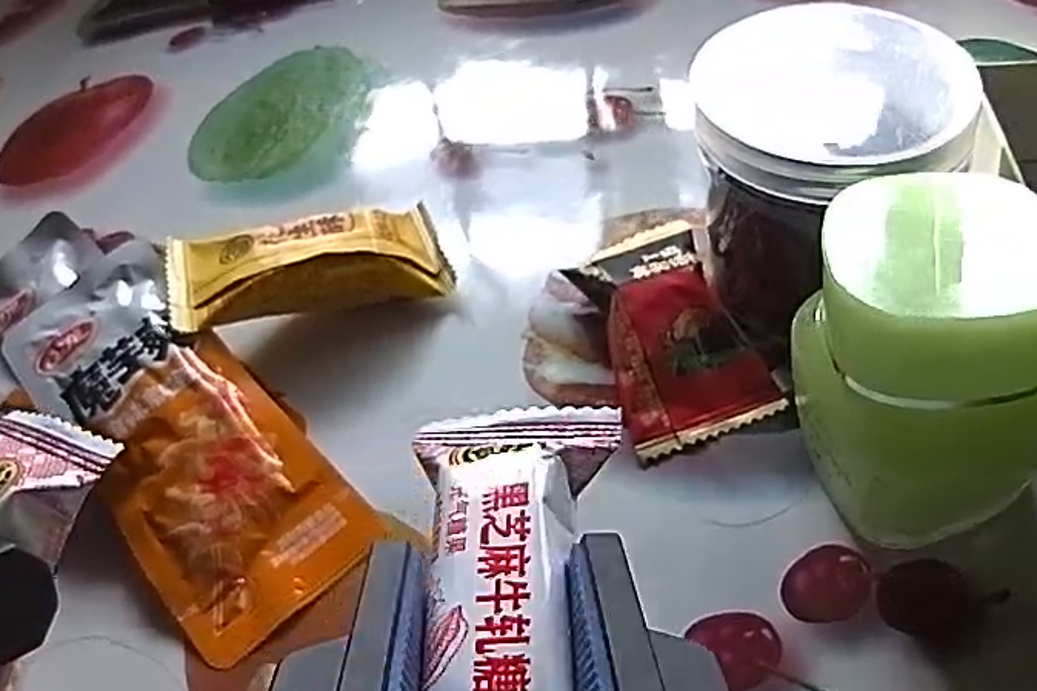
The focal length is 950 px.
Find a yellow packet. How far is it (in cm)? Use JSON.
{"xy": [313, 259], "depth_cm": 25.6}
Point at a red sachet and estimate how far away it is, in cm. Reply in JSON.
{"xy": [682, 359], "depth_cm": 22.3}
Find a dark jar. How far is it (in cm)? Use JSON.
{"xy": [828, 151], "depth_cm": 18.7}
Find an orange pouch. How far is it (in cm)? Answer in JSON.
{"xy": [220, 490], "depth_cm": 22.3}
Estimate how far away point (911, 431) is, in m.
0.157
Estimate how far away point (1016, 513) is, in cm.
18.1
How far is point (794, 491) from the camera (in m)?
0.200
